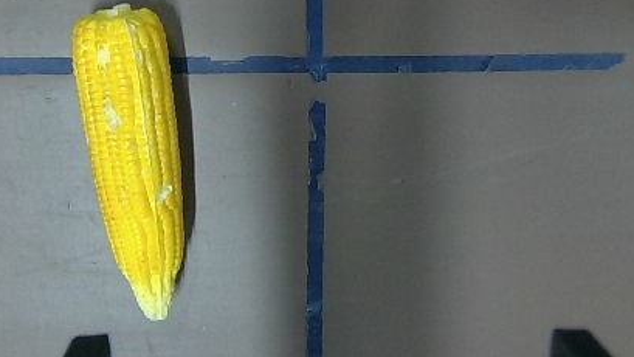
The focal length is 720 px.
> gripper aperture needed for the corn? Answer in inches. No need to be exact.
2 inches
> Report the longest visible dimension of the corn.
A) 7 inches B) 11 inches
A)
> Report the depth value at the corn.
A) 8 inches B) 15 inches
B)
